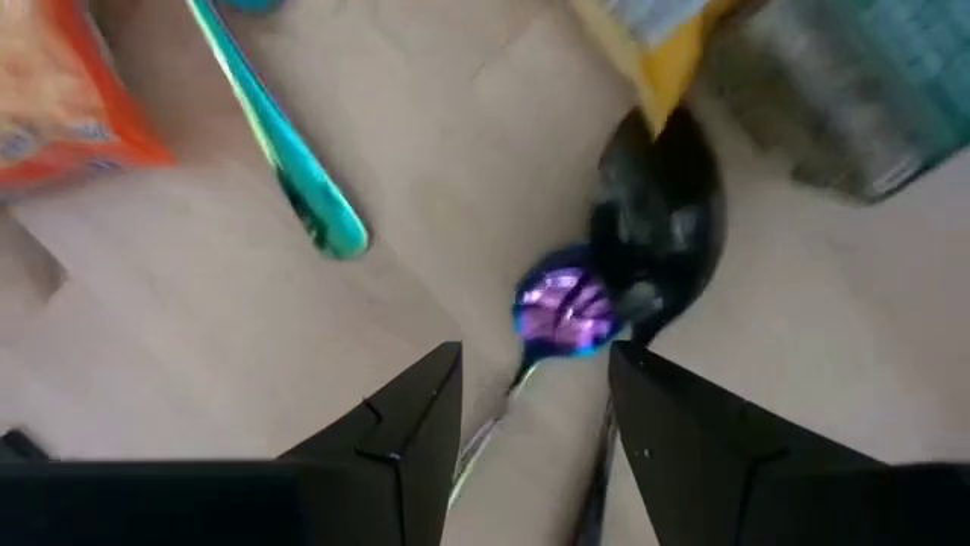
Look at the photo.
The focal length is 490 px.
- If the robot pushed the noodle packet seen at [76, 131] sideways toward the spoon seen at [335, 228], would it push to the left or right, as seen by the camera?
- Right
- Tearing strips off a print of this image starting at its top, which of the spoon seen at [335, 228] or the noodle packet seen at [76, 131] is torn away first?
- The noodle packet
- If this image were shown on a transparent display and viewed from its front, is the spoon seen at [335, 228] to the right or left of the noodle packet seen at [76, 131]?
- Right
